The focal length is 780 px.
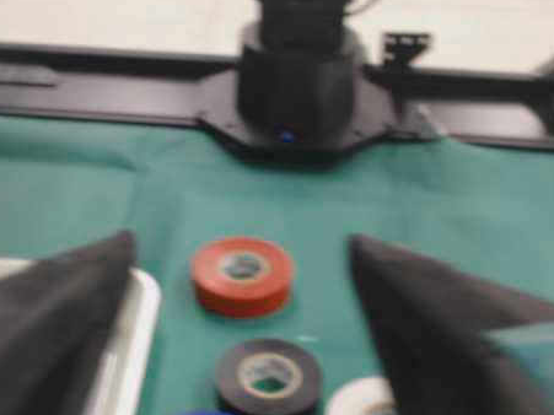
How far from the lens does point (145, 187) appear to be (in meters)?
0.715

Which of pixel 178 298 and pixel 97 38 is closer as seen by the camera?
pixel 178 298

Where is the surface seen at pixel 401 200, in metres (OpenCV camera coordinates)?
(0.113, -0.006, 0.719)

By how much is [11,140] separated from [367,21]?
236.6 centimetres

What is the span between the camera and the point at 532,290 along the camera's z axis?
0.626 metres

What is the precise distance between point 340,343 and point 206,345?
0.094 metres

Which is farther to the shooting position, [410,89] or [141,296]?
[410,89]

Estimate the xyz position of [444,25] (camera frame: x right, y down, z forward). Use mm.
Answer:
(630, -690, 3002)

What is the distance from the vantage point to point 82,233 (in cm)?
65.6

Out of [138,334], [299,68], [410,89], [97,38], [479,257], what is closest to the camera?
[138,334]

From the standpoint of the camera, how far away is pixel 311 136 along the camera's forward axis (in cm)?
77.6

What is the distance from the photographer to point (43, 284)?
11.9cm

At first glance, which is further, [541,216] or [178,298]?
[541,216]

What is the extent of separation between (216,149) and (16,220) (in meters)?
0.211

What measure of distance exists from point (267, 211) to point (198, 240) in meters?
0.075

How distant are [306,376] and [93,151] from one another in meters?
0.373

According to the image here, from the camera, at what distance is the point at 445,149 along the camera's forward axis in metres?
0.797

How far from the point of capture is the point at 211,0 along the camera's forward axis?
3.128m

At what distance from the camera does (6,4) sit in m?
2.969

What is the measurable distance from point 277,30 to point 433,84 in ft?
0.795

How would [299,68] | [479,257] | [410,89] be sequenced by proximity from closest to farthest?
[479,257] < [299,68] < [410,89]

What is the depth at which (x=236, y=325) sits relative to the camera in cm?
55.3

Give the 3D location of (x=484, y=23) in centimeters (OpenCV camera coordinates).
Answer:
(79.1, -70.1, 303.8)
